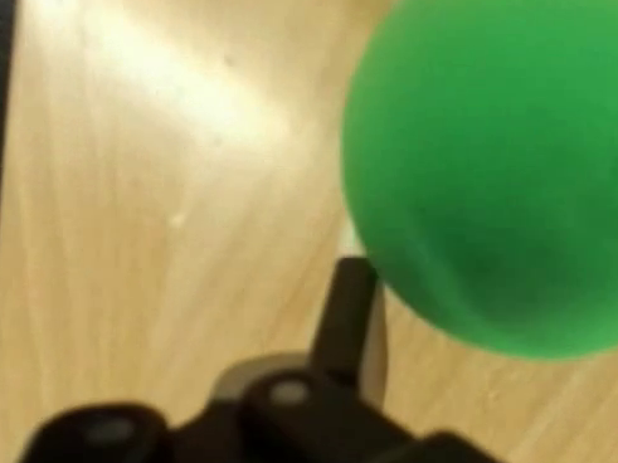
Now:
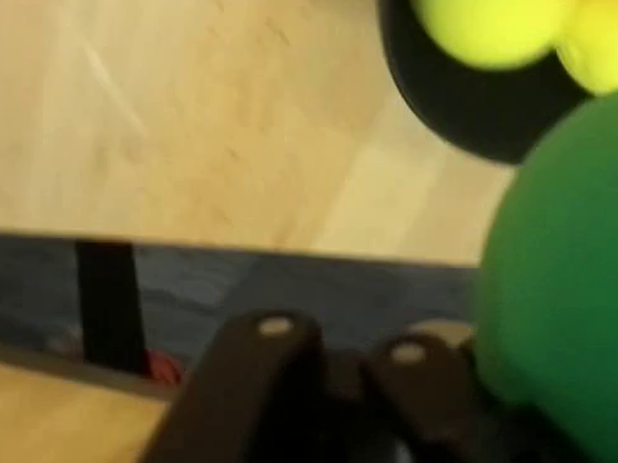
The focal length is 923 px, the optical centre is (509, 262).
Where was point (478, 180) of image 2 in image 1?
out of view
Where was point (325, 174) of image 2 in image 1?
out of view
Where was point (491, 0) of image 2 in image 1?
out of view
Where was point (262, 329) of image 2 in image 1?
on the gripper
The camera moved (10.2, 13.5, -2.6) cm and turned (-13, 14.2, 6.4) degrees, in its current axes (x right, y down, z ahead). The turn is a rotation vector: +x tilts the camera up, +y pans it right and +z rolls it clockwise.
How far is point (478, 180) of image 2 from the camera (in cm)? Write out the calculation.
Match in image 1: out of view, so can't triangulate
Depth ≈ 44.9 cm
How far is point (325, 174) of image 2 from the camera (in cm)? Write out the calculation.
Match in image 1: out of view, so can't triangulate
Depth ≈ 41.3 cm
